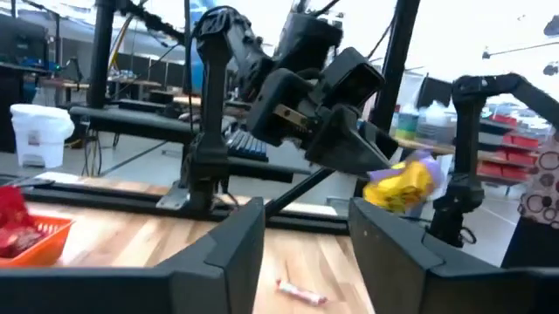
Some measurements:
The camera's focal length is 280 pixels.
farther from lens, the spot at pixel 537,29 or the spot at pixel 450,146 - The spot at pixel 537,29.
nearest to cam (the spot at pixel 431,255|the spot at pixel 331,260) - The spot at pixel 431,255.
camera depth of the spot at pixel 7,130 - 3.25 m.
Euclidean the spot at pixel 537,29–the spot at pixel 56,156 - 5.99 m.
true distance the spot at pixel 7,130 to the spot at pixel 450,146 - 4.57 m.
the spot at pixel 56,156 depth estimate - 3.06 m.
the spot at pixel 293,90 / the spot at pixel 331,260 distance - 0.40 m.
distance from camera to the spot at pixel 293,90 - 0.24 m.
